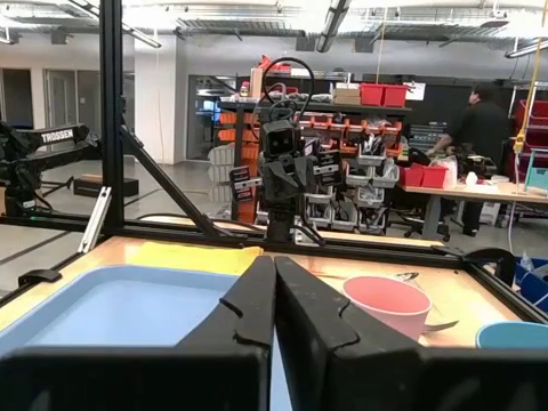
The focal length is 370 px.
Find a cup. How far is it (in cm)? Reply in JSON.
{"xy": [391, 300], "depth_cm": 37.5}
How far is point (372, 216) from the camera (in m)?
2.261
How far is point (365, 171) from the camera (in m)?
2.196
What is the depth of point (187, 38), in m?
4.940
